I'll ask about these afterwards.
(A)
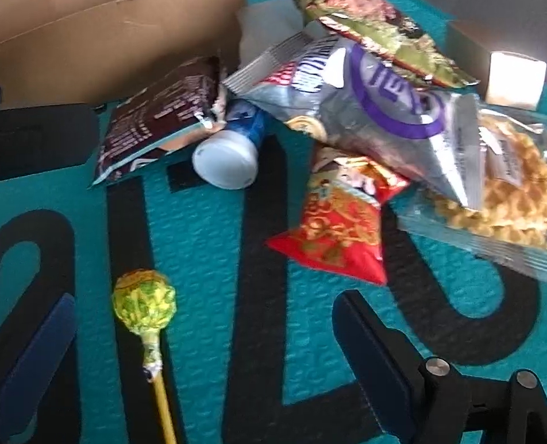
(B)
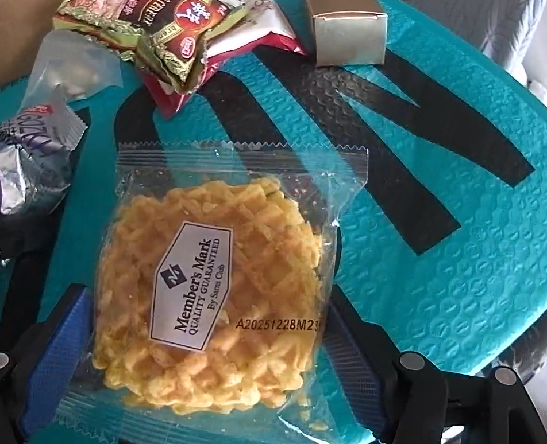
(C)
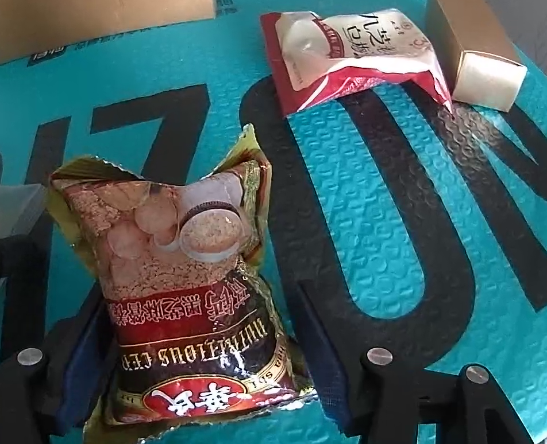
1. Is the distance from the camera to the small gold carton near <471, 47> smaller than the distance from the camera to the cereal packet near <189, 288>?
No
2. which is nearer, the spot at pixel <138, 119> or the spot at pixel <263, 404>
The spot at pixel <263, 404>
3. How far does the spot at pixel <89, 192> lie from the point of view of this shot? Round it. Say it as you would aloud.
Eight centimetres
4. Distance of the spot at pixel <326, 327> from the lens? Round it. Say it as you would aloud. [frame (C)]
Nine centimetres
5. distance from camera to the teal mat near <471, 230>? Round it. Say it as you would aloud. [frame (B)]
Thirteen centimetres
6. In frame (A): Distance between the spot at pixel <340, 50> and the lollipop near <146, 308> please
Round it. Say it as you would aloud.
Thirteen centimetres
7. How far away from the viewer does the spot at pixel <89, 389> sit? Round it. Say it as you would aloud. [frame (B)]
Eleven centimetres
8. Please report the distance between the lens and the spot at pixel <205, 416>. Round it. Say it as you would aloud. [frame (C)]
Nine centimetres
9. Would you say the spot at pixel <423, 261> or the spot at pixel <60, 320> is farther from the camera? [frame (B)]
The spot at pixel <423, 261>
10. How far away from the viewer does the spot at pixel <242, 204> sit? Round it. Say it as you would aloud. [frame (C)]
Nine centimetres
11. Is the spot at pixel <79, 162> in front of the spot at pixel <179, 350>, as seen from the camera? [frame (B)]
No
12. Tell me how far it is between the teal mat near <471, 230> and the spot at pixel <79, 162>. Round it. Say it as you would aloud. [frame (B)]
Twenty centimetres
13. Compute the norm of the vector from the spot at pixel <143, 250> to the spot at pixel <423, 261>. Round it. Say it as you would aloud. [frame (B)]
Ten centimetres
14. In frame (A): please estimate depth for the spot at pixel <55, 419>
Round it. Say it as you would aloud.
Eleven centimetres
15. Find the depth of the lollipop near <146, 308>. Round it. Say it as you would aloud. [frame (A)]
Thirteen centimetres
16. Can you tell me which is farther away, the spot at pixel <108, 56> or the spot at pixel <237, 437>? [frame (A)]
The spot at pixel <108, 56>
